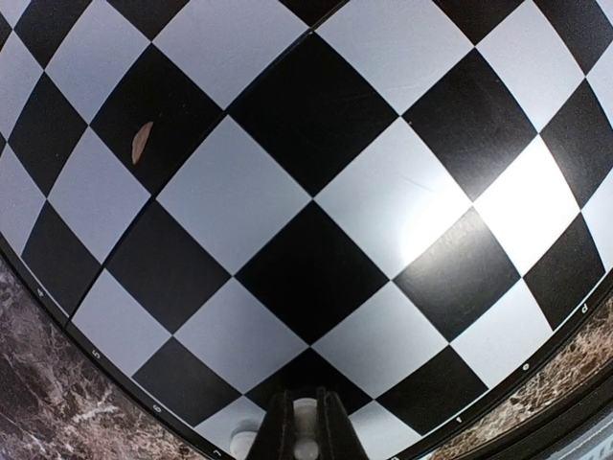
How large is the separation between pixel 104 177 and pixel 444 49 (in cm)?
10.4

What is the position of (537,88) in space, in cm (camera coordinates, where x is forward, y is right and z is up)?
(7.3, 7.1, 4.2)

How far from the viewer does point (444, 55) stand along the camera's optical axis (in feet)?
0.240

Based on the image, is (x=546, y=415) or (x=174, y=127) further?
(x=546, y=415)

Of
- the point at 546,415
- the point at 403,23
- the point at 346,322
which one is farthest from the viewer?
the point at 546,415

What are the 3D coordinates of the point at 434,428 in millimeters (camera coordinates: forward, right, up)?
(102, 52, -75)

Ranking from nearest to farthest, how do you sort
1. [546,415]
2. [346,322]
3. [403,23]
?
[403,23]
[346,322]
[546,415]

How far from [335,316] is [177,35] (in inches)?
3.60

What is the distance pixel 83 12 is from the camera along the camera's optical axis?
0.242 ft

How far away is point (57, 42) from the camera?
7.6 centimetres

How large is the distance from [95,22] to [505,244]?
0.143 m

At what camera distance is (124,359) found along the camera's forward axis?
10.3cm

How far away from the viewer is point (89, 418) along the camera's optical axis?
0.448 feet

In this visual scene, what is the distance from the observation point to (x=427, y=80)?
2.96 inches

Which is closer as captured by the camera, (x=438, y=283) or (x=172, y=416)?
(x=438, y=283)

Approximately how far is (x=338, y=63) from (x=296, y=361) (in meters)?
0.086

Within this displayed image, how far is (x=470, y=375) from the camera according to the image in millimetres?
96

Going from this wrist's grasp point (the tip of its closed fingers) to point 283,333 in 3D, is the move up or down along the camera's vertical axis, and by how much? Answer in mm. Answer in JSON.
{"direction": "up", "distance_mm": 24}

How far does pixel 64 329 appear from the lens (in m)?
0.103

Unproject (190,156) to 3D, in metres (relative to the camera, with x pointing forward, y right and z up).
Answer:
(0.084, -0.029, 0.020)

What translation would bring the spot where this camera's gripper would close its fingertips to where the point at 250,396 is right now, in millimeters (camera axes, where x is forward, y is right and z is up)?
(10, -19, -2)

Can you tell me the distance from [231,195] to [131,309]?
0.171 feet

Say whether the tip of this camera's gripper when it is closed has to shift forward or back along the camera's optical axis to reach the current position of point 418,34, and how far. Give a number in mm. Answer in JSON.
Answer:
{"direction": "back", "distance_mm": 20}

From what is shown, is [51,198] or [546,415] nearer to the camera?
[51,198]

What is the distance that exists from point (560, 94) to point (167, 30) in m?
0.118

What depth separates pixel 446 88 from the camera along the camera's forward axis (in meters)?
0.075

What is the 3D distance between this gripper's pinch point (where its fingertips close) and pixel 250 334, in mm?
29
